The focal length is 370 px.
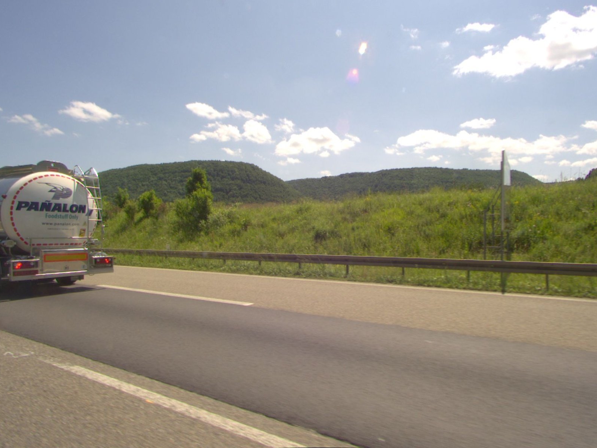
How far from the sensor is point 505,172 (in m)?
10.8

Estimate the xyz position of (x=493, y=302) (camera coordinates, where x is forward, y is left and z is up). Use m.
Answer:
(8.06, -4.43, -1.71)

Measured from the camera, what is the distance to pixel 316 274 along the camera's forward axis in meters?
13.0

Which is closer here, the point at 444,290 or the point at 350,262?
the point at 444,290

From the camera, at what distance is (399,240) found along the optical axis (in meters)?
15.7

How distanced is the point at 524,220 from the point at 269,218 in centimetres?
1307

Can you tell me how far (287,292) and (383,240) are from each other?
25.7 feet

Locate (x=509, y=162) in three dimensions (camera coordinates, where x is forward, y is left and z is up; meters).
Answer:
(12.58, -7.43, 2.08)

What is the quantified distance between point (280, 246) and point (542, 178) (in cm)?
1273

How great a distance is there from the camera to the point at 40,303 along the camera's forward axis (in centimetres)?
836

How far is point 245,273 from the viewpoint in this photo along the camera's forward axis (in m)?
14.5

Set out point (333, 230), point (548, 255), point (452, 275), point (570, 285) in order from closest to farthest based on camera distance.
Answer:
point (570, 285), point (452, 275), point (548, 255), point (333, 230)

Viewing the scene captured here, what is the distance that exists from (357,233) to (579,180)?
34.2 ft

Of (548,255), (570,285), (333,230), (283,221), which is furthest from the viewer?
(283,221)

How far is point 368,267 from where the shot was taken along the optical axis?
1269 centimetres

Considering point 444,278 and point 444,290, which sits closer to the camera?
point 444,290

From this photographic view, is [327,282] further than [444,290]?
Yes

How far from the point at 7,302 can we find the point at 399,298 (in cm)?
891

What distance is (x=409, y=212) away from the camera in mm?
17710

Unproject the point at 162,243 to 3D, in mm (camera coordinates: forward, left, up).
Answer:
(22718, 8196, -1128)

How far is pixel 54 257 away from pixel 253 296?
4.91 metres

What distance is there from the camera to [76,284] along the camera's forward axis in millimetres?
11483

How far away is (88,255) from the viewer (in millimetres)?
9886
